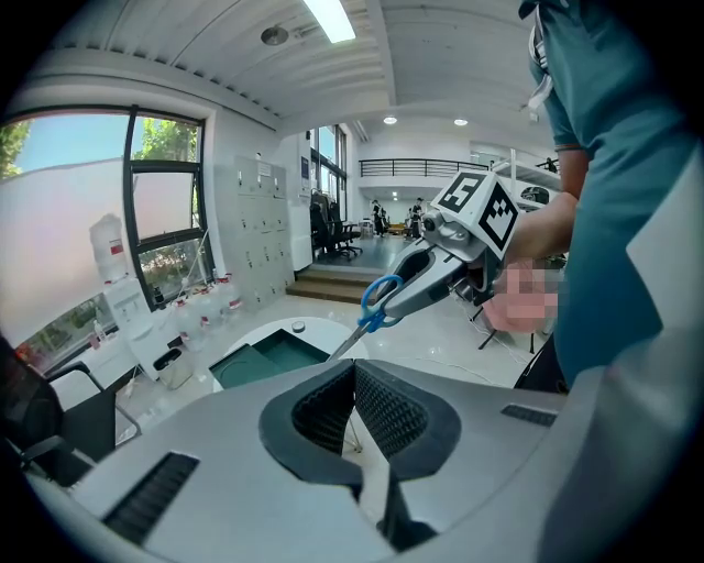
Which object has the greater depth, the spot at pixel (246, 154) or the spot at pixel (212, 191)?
spot at pixel (246, 154)

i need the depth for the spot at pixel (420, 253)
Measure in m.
0.2

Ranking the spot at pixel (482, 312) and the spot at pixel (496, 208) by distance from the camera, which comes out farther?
spot at pixel (482, 312)

